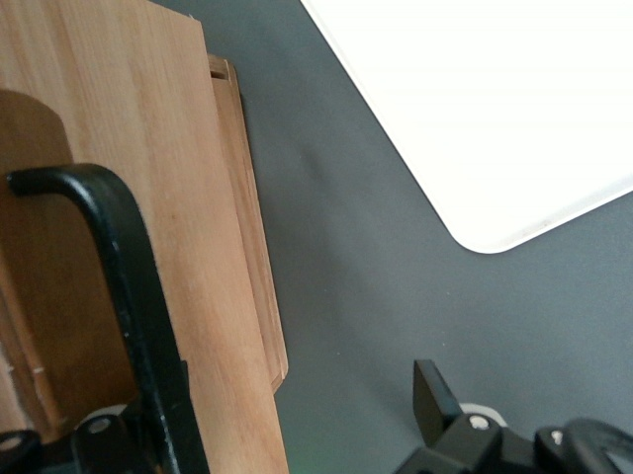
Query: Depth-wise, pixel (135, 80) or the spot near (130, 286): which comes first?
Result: spot near (130, 286)
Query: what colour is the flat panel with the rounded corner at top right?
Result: It's white.
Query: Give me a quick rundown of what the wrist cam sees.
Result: There's a light wooden piece on the left and a flat, bright panel with a rounded corner at the top right, both over a plain grey surface. Dark gripper parts come in from the bottom edge, with a curved bar reaching up in front of the wood.
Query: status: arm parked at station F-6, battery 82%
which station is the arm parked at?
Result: It's parked at station F-6.
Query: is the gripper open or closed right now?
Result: It looks open, with a wide gap between the dark parts at the bottom left and bottom right.
